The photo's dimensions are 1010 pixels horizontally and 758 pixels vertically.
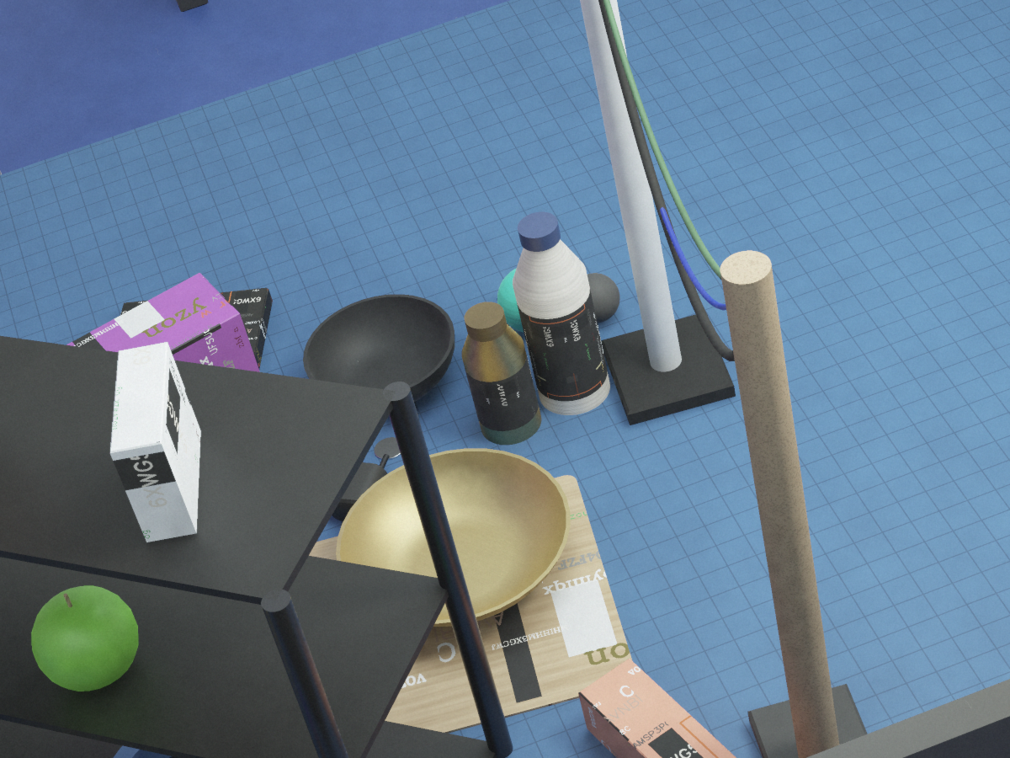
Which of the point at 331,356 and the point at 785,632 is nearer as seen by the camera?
the point at 785,632

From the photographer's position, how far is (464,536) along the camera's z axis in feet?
5.728

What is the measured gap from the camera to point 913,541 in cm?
167.0

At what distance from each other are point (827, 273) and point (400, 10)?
1881mm

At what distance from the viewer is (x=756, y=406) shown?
1.310m

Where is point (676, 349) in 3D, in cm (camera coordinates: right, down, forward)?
(13.1, -2.2, 181.5)

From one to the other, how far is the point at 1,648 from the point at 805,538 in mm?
519

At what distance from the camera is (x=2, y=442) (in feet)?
4.630

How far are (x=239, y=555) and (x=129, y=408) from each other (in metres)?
0.100

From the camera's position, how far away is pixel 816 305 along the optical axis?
1869mm

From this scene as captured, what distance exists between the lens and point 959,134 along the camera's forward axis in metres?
1.993

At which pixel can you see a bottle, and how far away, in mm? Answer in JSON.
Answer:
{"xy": [499, 376], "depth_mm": 1770}

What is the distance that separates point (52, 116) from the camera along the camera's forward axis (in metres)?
3.625

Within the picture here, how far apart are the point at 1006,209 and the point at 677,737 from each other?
23.78 inches

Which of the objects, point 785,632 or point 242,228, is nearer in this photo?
point 785,632

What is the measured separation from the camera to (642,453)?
1784 mm

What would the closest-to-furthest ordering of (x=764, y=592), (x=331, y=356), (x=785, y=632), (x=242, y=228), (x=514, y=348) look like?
(x=785, y=632) → (x=764, y=592) → (x=514, y=348) → (x=331, y=356) → (x=242, y=228)

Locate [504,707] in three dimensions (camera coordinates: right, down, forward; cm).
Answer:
(0.0, 22.4, 162.5)
